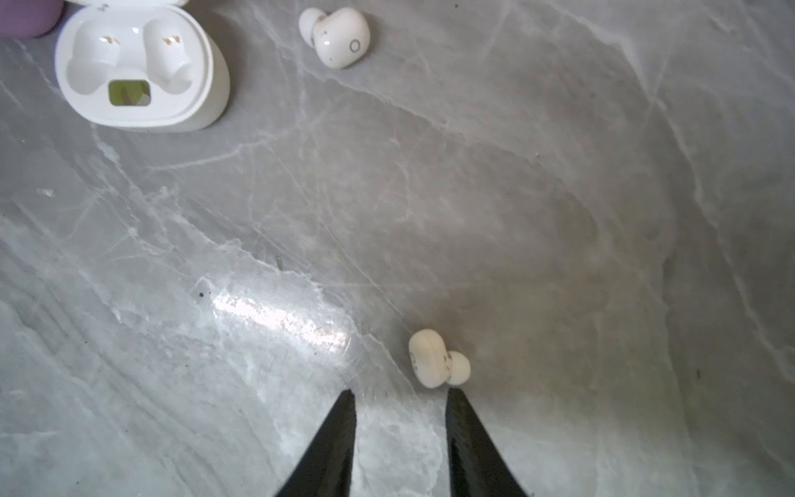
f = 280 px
Getting the white charging case at 142,73 to the white earbud at 338,33 means moving it which way on screen, right or left? Format: JSON -> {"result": "right"}
Is 0.09 m forward too far, in the sense that the gripper's fingertips would go past the white earbud at 338,33? Format: JSON -> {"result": true}
